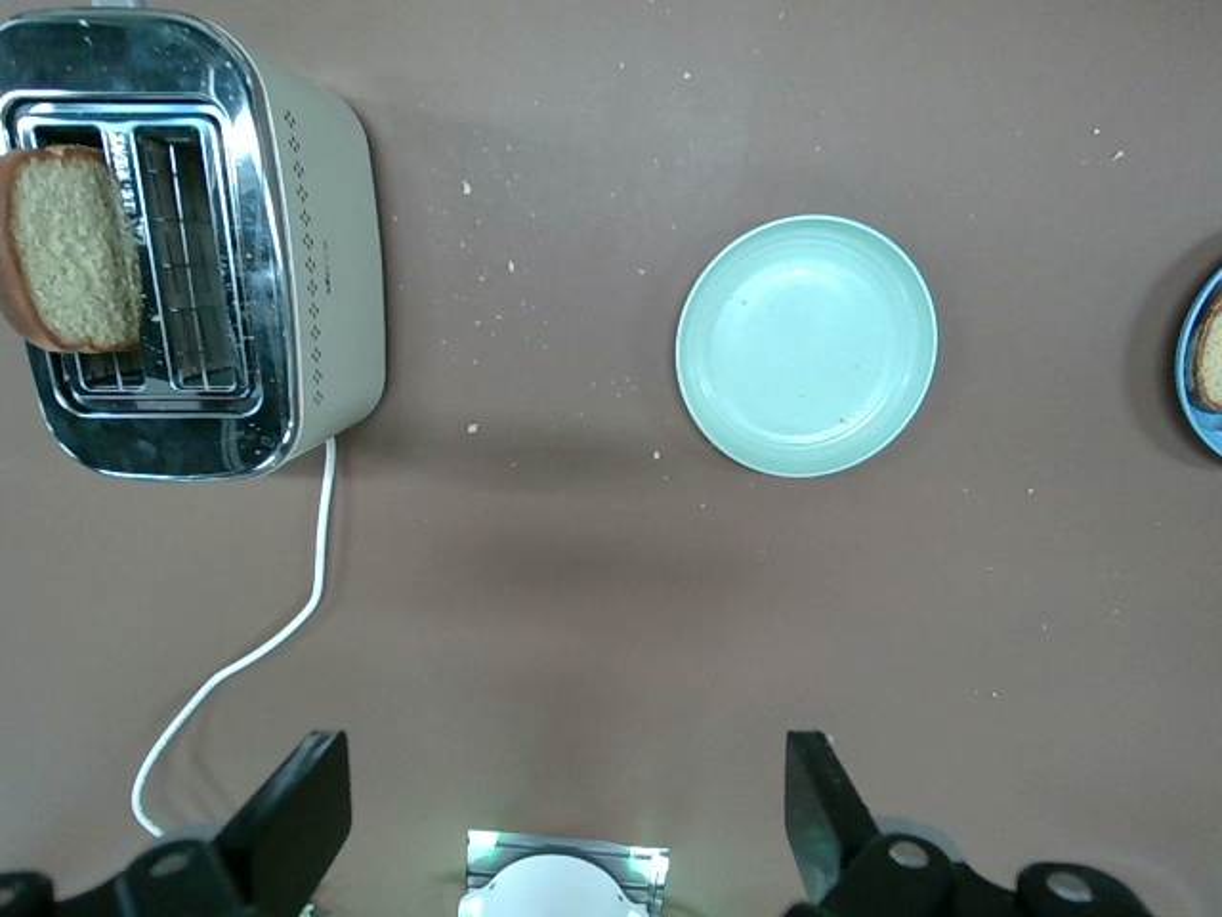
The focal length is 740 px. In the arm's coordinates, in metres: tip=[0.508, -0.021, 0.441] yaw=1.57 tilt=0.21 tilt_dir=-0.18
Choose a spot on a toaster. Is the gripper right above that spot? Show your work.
Toaster: at (239, 163)
Going straight down, the gripper lands at: (623, 384)
Offset right in the image ≈ -0.192 m
Offset up in the image ≈ 0.153 m
Image right, in the arm's axes = (cos(yaw), sin(yaw)) = (cos(1.57), sin(1.57)) = (0.001, 1.000)
Image up, in the arm's axes = (-sin(yaw), cos(yaw)) = (-1.000, 0.001)
Move = offset right × image right + offset up × image up = -0.192 × (0.001, 1.000) + 0.153 × (-1.000, 0.001) = (-0.153, -0.192) m
New position = tip + move = (0.508, -0.021) + (-0.153, -0.192) = (0.355, -0.213) m
Distance to move = √((-0.153)² + (-0.192)²) = 0.246 m
Lined up (within 0.02 m)? 0.246 ≥ 0.02, so no
